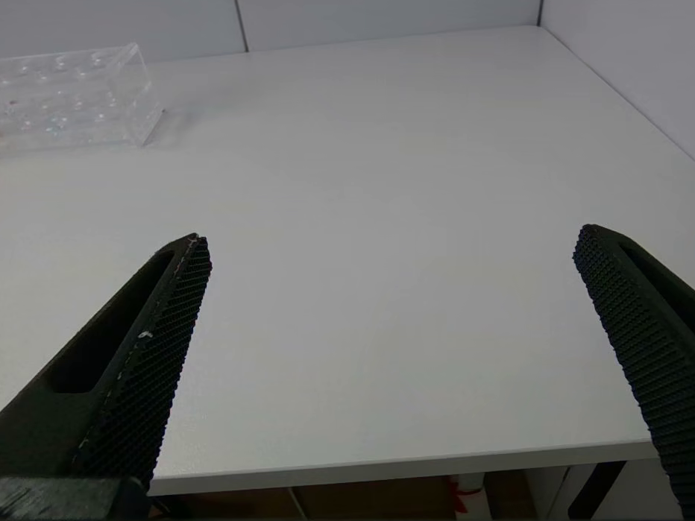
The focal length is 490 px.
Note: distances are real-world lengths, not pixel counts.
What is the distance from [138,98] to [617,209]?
1.501 ft

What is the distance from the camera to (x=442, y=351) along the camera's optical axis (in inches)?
11.34

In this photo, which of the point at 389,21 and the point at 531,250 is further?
the point at 389,21

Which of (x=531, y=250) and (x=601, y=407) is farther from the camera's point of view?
(x=531, y=250)

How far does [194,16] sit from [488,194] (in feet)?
1.664

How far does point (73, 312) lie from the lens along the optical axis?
33.5 cm

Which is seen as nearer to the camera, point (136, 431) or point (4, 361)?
point (136, 431)

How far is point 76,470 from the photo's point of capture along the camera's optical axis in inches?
2.57

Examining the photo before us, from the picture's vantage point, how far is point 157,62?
70.6 centimetres

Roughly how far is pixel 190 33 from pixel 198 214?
403mm

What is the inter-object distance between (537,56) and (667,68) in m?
0.193

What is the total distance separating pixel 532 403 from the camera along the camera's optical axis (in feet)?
0.847

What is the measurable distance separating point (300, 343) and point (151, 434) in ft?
0.707

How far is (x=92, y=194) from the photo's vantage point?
0.439 meters

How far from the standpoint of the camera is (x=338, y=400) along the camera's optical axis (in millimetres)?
271

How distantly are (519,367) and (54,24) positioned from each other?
2.422ft

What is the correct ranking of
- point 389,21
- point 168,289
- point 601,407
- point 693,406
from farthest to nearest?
point 389,21, point 601,407, point 168,289, point 693,406

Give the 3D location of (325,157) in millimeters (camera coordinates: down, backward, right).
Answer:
(-97, -460, -20)

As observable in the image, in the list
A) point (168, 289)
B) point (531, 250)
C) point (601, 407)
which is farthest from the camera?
point (531, 250)

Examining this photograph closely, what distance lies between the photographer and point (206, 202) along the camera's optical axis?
0.419 m

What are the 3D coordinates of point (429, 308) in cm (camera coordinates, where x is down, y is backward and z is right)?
(3.1, -31.2, 5.3)

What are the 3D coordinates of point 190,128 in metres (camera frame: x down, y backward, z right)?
(-0.143, -0.528, -0.169)

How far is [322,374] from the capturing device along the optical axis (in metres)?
0.284
